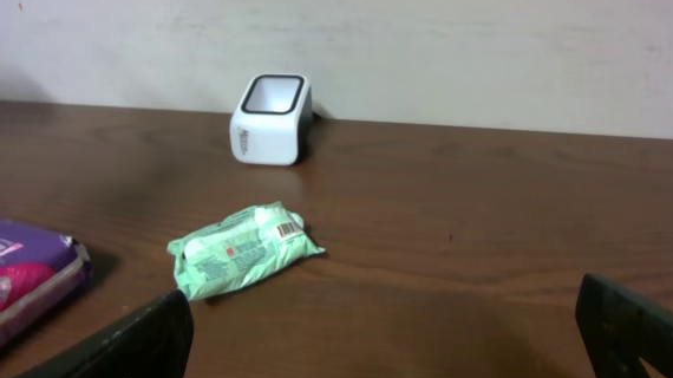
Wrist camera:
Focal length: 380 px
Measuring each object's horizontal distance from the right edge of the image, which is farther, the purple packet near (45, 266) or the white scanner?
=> the purple packet
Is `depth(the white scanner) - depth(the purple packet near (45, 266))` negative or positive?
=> positive
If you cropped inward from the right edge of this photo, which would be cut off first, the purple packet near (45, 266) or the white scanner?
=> the white scanner
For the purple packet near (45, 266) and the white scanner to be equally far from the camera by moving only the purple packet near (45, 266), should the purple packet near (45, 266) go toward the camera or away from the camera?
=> away from the camera
